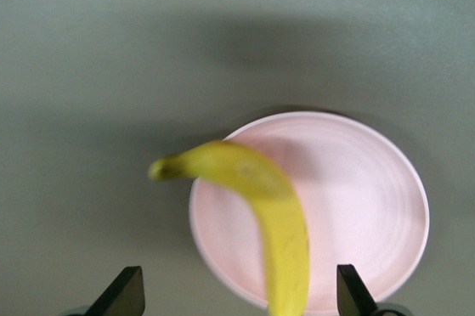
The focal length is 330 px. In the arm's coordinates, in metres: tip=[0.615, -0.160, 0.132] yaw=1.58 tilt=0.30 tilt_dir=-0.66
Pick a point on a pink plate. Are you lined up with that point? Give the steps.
Pink plate: at (359, 189)
Spot straight below the gripper: (268, 190)
Gap right in the picture ~ 0.070 m
Gap up in the picture ~ -0.009 m
Picture right, in the arm's axes = (cos(yaw), sin(yaw)) = (cos(1.58), sin(1.58)) = (-0.009, 1.000)
Picture up, in the arm's axes = (-sin(yaw), cos(yaw)) = (-1.000, -0.009)
Move = gap right * picture right + gap up * picture up = 0.070 * (-0.009, 1.000) + (-0.009) * (-1.000, -0.009) = (0.008, 0.070) m
Target = tip + move = (0.615, -0.160) + (0.008, 0.070) = (0.623, -0.090) m
Length of the move = sqrt(0.008**2 + 0.070**2) = 0.070 m
Lined up (within 0.02 m)? 0.070 >= 0.02, so no
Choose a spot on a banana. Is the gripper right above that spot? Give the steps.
Banana: at (229, 163)
Spot straight below the gripper: (268, 190)
Gap right in the picture ~ -0.029 m
Gap up in the picture ~ 0.022 m
Picture right, in the arm's axes = (cos(yaw), sin(yaw)) = (cos(1.58), sin(1.58)) = (-0.009, 1.000)
Picture up, in the arm's axes = (-sin(yaw), cos(yaw)) = (-1.000, -0.009)
Move = gap right * picture right + gap up * picture up = -0.029 * (-0.009, 1.000) + 0.022 * (-1.000, -0.009) = (-0.022, -0.029) m
Target = tip + move = (0.615, -0.160) + (-0.022, -0.029) = (0.593, -0.189) m
Length of the move = sqrt((-0.022)**2 + (-0.029)**2) = 0.036 m
Lined up (within 0.02 m)? 0.036 >= 0.02, so no
